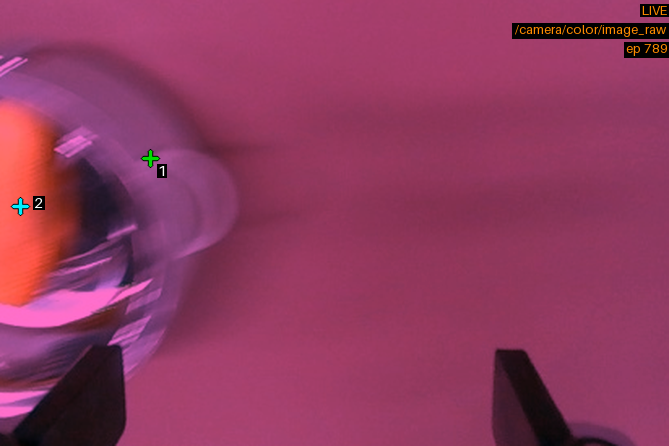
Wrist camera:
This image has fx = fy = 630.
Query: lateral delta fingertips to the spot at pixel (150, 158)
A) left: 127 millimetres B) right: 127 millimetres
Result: A
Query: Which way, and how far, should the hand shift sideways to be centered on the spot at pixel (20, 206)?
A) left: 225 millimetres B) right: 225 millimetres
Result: A
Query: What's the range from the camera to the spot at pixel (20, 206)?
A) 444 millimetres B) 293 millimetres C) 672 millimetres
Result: A
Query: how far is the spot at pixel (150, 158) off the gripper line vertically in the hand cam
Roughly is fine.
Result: Up: 13 millimetres
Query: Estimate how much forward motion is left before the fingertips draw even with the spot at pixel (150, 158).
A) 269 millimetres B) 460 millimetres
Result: A
